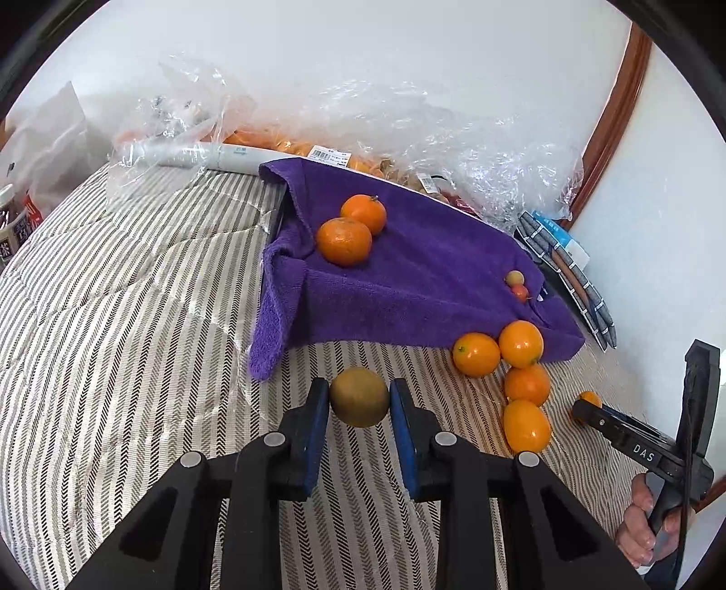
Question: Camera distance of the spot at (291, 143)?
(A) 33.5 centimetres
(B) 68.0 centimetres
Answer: A

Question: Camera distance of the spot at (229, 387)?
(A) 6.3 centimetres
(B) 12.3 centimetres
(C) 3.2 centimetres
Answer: B

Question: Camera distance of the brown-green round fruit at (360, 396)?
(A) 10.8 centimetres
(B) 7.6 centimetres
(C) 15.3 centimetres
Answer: A

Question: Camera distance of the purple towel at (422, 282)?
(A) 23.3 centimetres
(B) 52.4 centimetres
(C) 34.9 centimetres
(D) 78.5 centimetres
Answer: A

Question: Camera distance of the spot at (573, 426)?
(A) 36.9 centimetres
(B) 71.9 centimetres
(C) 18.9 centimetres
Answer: C

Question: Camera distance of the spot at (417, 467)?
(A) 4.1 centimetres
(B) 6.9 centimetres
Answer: B

